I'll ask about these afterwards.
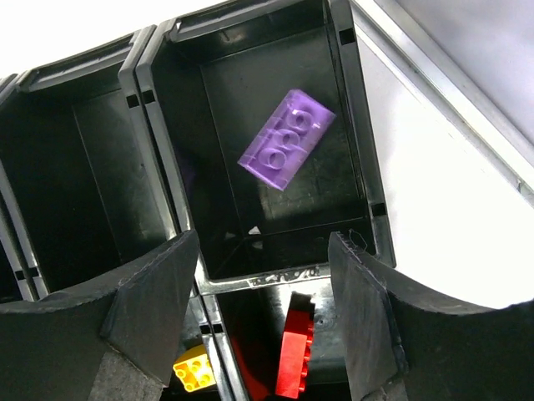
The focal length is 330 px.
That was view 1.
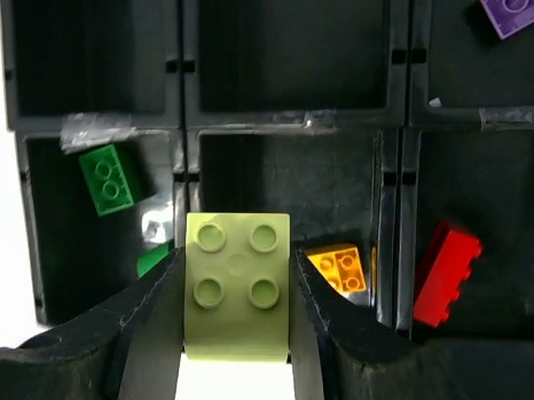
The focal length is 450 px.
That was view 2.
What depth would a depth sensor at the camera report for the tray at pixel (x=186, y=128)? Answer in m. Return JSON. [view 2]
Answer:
{"estimate_m": 0.253}
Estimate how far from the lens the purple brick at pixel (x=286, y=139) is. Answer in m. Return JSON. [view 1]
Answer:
{"estimate_m": 0.219}
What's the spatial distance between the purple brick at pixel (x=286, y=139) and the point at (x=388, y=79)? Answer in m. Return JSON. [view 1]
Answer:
{"estimate_m": 0.086}
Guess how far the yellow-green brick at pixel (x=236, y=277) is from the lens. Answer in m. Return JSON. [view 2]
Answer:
{"estimate_m": 0.132}
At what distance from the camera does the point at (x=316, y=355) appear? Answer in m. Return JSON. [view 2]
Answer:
{"estimate_m": 0.073}
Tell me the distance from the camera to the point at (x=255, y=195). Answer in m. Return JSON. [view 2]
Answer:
{"estimate_m": 0.336}
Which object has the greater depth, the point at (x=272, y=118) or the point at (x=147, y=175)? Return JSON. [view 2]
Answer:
{"estimate": "point at (x=147, y=175)"}
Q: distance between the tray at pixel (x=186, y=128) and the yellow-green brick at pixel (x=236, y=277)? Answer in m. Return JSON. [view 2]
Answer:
{"estimate_m": 0.141}
